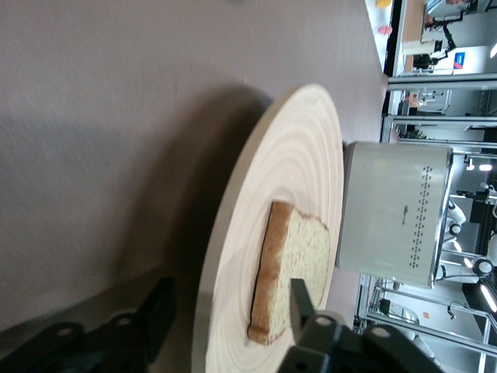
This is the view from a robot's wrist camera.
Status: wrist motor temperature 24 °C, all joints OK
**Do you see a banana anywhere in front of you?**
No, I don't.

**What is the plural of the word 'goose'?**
Geese

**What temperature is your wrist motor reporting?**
24 °C

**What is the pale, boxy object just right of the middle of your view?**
It looks like a cream-coloured toaster with a small dark pattern on its side.

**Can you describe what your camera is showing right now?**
A sideways view of a slice of bread on a round, pale wooden-looking plate beside a cream toaster, with dark gripper fingers at the bottom edge and a lab-like room in the background.

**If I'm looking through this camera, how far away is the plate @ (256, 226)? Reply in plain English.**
21.2 centimetres from the camera.

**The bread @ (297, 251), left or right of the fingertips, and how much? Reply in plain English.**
About 4.9 centimetres to the right, I think.

